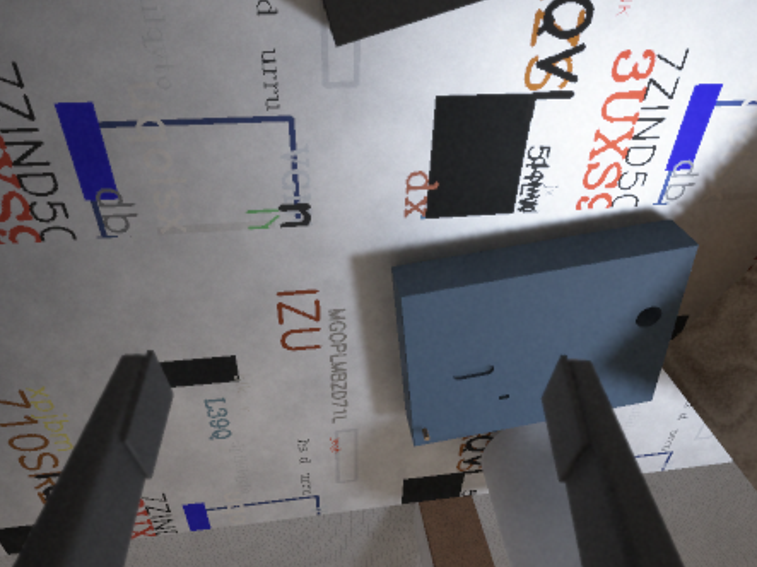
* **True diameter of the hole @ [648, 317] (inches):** 0.7
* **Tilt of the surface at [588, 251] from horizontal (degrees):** 90
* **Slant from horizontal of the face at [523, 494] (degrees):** 87
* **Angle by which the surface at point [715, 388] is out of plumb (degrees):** 0
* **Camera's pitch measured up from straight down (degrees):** 38
